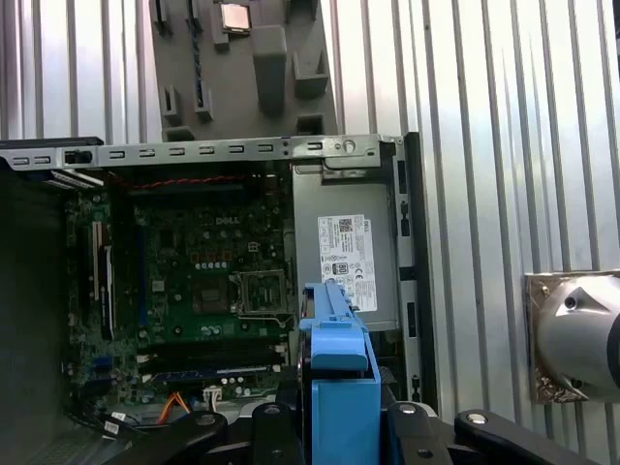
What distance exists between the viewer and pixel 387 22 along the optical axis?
488 mm

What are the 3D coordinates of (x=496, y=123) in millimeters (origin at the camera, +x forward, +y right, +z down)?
(490, 243, -146)

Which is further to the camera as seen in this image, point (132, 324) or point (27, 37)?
point (27, 37)

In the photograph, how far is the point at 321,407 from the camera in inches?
4.63

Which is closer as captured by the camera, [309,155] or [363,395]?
[363,395]

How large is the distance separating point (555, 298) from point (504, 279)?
0.200 feet

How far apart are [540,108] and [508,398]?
0.373 meters

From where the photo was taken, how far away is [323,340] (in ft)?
0.415

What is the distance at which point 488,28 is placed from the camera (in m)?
0.497

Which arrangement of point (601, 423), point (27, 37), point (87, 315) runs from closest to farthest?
point (87, 315) → point (27, 37) → point (601, 423)

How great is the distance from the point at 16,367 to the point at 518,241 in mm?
551

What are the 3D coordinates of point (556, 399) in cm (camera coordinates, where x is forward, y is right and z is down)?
(47.3, 31.0, 20.3)

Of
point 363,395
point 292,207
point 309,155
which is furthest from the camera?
point 292,207

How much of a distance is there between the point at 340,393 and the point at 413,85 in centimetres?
45.6

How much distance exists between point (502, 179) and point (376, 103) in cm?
18.8

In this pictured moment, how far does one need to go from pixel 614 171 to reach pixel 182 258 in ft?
1.830

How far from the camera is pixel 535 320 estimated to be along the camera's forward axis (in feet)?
1.551

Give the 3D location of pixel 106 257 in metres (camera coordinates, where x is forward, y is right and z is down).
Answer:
(0.363, -0.191, 0.019)

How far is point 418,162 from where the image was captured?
0.300 m

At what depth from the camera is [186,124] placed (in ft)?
1.479

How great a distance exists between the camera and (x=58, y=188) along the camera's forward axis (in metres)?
0.408

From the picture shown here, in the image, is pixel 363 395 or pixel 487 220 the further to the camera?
pixel 487 220

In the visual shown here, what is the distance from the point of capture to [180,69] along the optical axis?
0.455 meters
